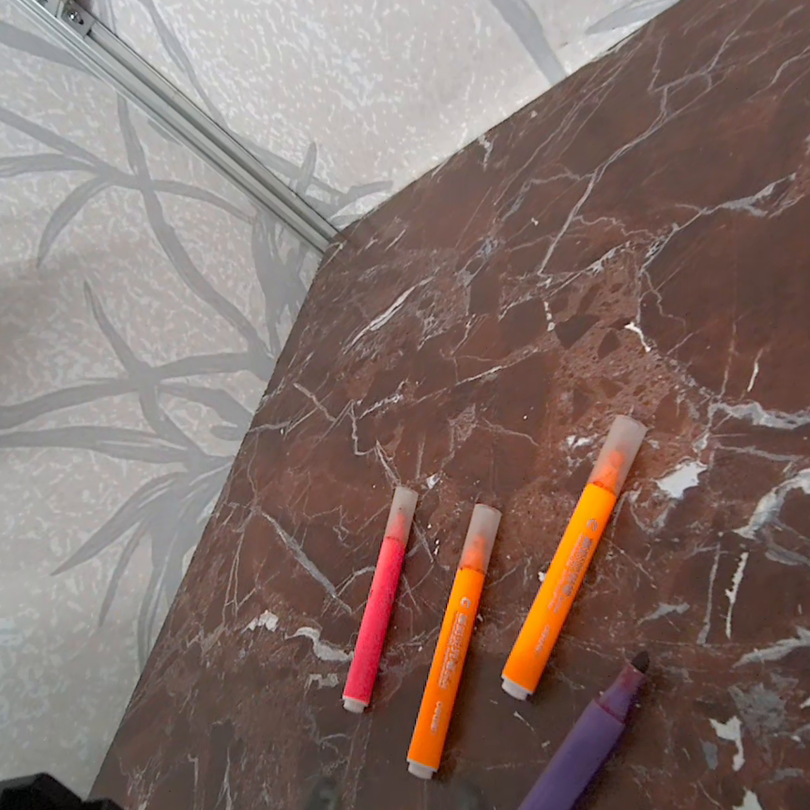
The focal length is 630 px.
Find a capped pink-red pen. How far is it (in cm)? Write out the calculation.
Position in the image: (379, 605)
Edge pixels: (353, 710), (408, 488)
Span in pixels = sqrt((408 - 353)^2 + (710 - 488)^2) = 229 px
True span: about 13.4 cm
Distance from the camera = focal length * true span / span in pixels = 630 * 13.4 / 229 = 36.9 cm
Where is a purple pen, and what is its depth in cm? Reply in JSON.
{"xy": [576, 758], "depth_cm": 24.8}
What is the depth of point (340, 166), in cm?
78.2
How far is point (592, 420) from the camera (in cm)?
33.9
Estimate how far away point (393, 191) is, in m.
0.784
